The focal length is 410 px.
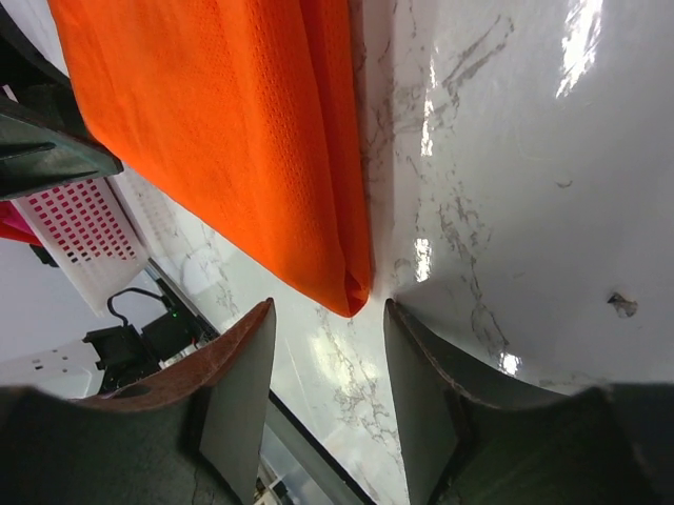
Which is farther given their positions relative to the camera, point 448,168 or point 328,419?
point 328,419

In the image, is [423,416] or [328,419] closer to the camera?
[423,416]

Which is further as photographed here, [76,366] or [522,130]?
[76,366]

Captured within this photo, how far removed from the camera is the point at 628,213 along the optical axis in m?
0.071

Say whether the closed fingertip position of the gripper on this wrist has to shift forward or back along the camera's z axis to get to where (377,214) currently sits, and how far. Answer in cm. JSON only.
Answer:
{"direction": "back", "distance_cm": 2.1}

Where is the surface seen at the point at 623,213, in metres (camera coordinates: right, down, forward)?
(0.051, -0.007, 0.072)

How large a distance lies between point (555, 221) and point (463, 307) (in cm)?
4.3

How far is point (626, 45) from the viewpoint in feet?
0.195

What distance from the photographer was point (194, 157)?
0.161 m

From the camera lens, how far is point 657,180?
0.214 feet

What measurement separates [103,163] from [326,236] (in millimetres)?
200

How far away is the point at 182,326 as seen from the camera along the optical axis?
0.609m

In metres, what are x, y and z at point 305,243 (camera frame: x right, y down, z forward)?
(-0.009, -0.003, 0.122)

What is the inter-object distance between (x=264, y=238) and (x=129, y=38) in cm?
10.2

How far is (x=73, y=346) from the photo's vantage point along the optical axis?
1.743 ft

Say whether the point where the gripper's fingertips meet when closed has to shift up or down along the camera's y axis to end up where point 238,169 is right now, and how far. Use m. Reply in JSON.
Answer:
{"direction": "up", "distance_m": 0.049}

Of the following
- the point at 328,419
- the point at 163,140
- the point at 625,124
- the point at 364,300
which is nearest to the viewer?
the point at 625,124

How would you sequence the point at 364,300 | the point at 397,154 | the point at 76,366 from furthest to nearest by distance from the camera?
1. the point at 76,366
2. the point at 364,300
3. the point at 397,154

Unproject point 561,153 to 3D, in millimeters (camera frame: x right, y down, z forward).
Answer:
(41, -18, 75)

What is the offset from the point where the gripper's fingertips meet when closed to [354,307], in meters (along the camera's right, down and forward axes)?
(0.009, -0.001, 0.002)

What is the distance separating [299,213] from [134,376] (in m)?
0.547

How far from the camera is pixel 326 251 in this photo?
124 mm

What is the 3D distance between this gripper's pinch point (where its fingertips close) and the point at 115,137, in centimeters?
16.0

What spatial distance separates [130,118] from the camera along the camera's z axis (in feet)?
0.656

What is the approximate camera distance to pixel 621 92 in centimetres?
6.3

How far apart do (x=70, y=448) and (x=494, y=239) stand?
8.9cm

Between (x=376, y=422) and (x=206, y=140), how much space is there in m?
0.173
